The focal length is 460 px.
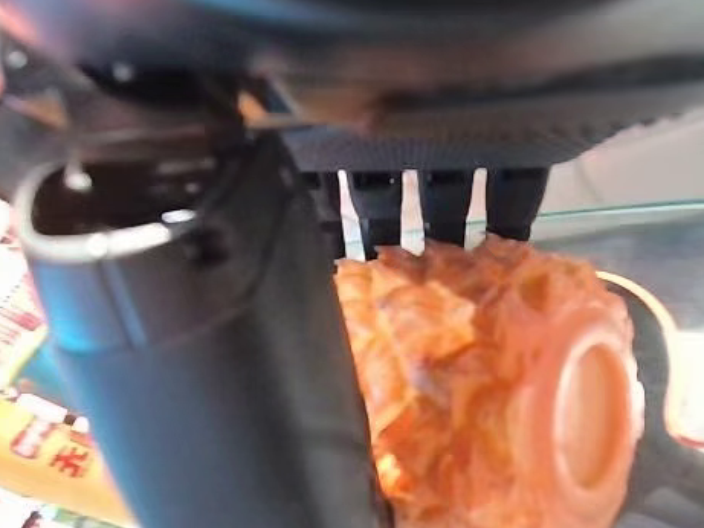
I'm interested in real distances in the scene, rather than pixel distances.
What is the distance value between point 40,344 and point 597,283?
1.458ft

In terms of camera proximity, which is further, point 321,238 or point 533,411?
point 533,411

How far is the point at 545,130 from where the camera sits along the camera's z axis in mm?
63

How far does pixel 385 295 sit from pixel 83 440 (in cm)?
39.5

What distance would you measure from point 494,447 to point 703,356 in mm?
156

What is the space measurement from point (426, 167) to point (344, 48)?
0.044 metres

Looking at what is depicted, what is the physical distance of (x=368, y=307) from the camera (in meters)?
0.118

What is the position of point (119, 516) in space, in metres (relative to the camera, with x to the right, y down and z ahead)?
(-0.201, 0.219, 0.404)

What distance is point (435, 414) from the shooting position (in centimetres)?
9.4

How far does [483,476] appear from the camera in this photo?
89mm

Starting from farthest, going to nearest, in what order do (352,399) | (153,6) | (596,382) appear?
(596,382)
(352,399)
(153,6)

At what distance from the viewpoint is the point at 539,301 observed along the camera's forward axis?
0.099 meters

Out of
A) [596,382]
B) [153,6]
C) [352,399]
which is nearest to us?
[153,6]

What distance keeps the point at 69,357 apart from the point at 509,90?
0.056 metres

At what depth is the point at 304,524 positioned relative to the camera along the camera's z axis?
0.211ft

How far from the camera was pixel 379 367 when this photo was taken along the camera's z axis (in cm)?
10.5

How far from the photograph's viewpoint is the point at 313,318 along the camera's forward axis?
0.061 meters

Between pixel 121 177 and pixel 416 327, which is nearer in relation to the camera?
pixel 121 177

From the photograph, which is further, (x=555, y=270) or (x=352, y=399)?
(x=555, y=270)

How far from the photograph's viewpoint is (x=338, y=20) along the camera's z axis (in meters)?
0.046

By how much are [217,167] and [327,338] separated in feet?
0.084

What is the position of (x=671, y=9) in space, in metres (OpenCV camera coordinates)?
(0.029, -0.023, 0.042)

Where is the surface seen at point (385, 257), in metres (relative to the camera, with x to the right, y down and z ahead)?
(0.010, -0.002, 0.137)
